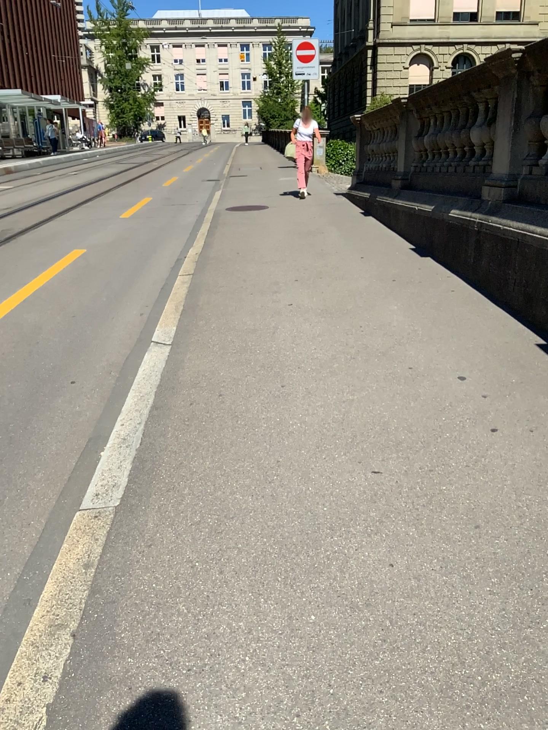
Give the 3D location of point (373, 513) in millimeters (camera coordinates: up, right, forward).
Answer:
(-535, 351, 2164)

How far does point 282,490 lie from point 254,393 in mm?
893

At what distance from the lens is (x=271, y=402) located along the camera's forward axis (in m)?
3.05

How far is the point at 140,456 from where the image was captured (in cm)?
267

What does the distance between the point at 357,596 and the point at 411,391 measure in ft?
4.88

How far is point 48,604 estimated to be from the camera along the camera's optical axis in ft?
6.09

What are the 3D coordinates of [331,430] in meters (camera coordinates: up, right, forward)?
(-0.31, 0.25, 2.75)

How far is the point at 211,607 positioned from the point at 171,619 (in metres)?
0.12

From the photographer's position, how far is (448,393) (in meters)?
3.06

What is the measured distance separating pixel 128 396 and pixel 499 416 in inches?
75.3

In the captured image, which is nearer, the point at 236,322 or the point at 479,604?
the point at 479,604

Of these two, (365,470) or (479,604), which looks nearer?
(479,604)

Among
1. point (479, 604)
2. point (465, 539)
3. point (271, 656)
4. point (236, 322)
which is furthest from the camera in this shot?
point (236, 322)

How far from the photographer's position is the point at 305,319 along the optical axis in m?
4.18

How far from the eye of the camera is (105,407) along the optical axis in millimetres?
3320

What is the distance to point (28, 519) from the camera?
2.41m

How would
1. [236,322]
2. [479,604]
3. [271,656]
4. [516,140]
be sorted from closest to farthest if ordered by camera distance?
1. [271,656]
2. [479,604]
3. [236,322]
4. [516,140]

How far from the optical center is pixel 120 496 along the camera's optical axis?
2.36 m

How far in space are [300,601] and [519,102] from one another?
4.21 meters

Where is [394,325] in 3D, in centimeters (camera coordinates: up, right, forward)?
(25, 78, 399)

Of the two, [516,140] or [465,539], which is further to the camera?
[516,140]

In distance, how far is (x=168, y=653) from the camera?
1.64 m

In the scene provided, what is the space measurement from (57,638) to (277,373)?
1.90 meters
